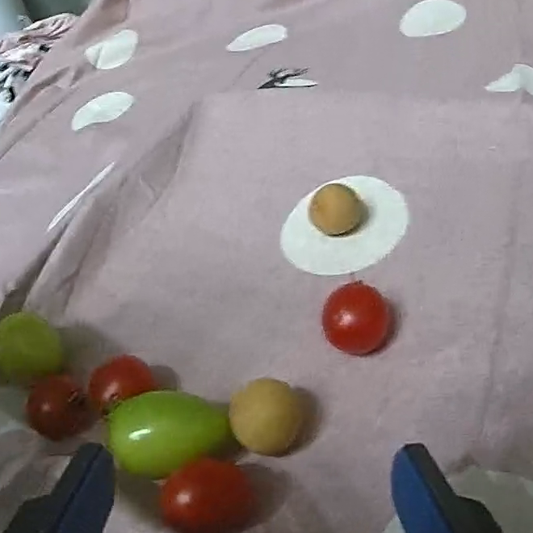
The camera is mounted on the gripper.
the brown fruit at (266, 415) width, estimated (centimetres): 3
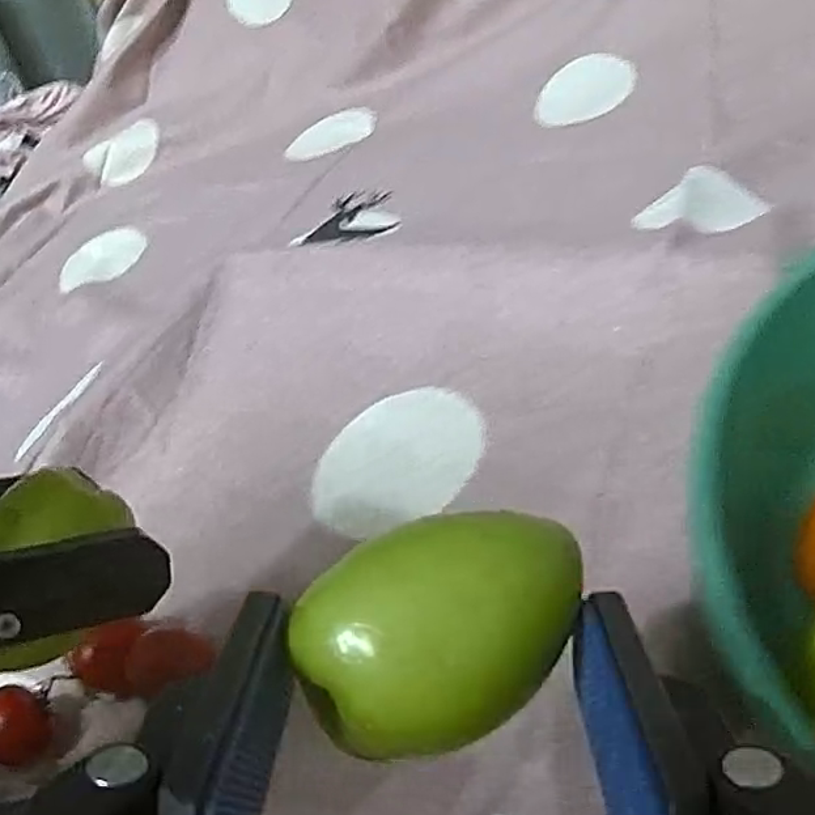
the shiny green fruit at (440, 623) width, estimated (centimetres): 4
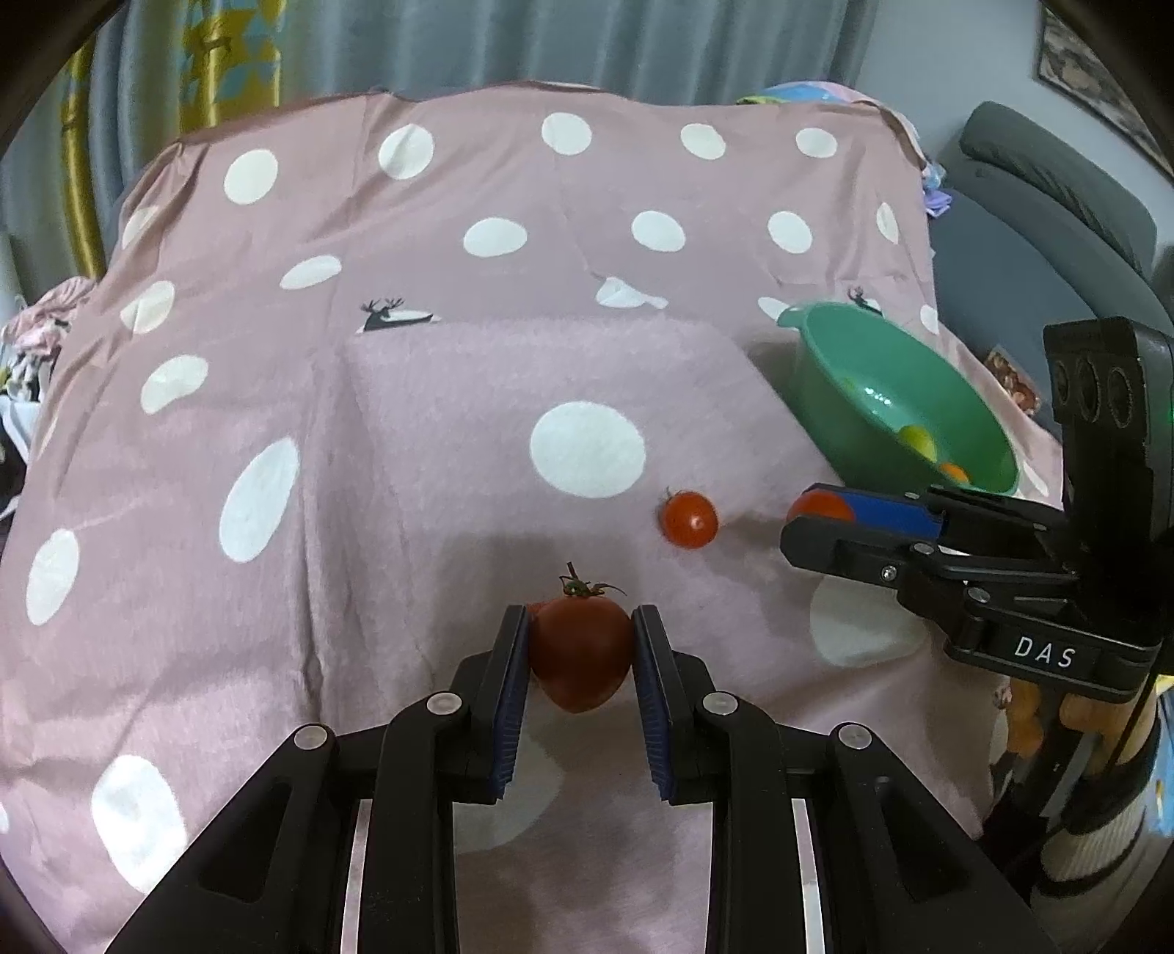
the small red fruit at (580, 634) width, estimated (centimetres): 3
